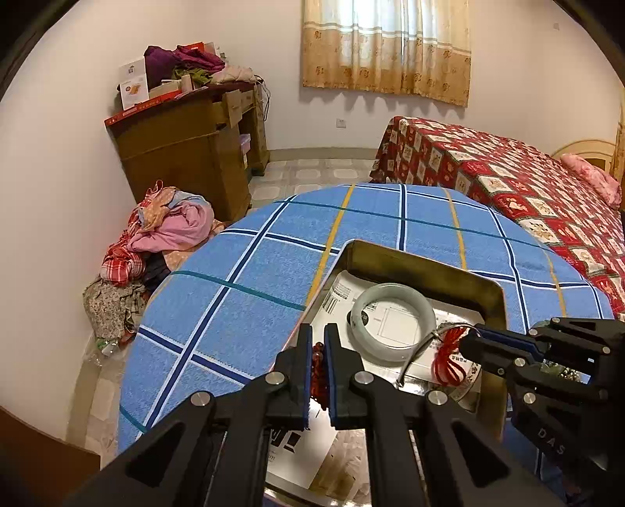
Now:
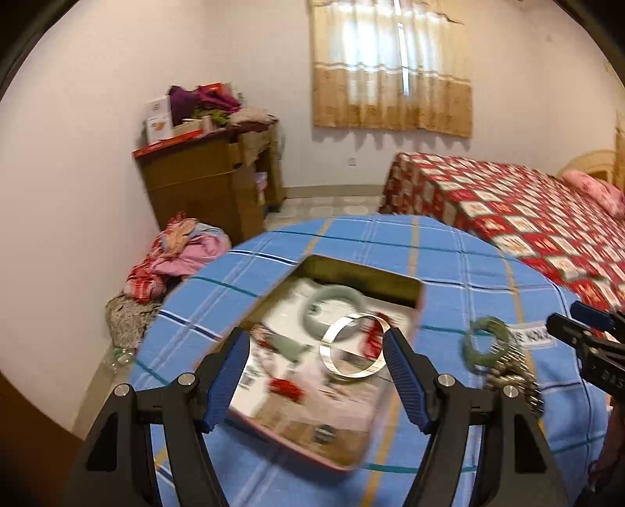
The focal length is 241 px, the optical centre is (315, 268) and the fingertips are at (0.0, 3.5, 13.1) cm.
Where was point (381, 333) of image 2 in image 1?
[456, 350]
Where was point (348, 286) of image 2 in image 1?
[403, 283]
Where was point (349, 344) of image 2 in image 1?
[416, 366]
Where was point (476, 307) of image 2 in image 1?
[529, 307]
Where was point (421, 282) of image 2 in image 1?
[487, 279]
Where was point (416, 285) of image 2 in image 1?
[485, 284]
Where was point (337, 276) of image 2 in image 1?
[382, 269]
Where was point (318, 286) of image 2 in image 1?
[362, 283]
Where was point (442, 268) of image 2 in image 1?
[490, 257]
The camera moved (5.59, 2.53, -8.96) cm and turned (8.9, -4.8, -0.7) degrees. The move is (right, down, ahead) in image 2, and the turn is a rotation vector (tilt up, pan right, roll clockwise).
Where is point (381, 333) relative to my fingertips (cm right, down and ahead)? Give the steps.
Same point in image 1: (456, 350)
Lens distortion: too large to triangulate
Depth ≈ 23.3 cm
Right of the camera ≈ 6.7 cm
Down from the camera ≈ 6.6 cm
From the fingertips = (right, down, depth) − fingertips = (6.7, 6.6, 23.3) − (0.0, 3.5, 13.1) = (6.7, 3.1, 10.2) cm
Between the fingers? no
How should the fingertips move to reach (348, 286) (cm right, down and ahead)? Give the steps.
Same point in image 1: (403, 283)
Lens distortion: small
With the camera's turn undone = (403, 283) rotated by (-8.9, 4.8, 0.7) degrees = (429, 324)
Disparity in x = 429 − 348 = 81 px
Pixels from centre = 429 − 315 = 114 px
Depth = (focal length × move right − pixels from centre × move ahead) / disparity = (241 × 5.59 − 114 × (-8.96)) / 81 = (1347.19 − (-1021.44)) / 81 = 2368.63 / 81 = 29.2 cm
Right of the camera = (x − centre x) × depth / focal length = (348 − 315) × 29.2 / 241 = 4.0 cm
Down from the camera = (y − centre y) × depth / focal length = (286 − 268) × 29.2 / 241 = 2.2 cm
From the fingertips = (right, down, depth) − fingertips = (4.0, 2.2, 29.2) − (0.0, 3.5, 13.1) = (4.0, -1.3, 16.1) cm
Between the fingers? no
